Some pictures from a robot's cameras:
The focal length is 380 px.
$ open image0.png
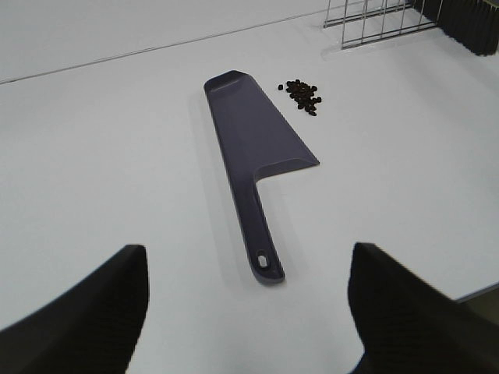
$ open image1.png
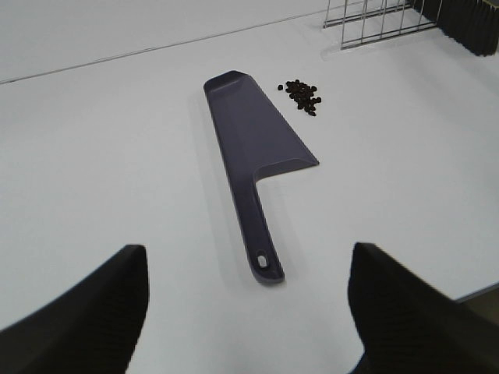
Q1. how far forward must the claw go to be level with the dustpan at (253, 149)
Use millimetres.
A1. 382 mm

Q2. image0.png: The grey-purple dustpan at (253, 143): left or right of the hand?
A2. Right

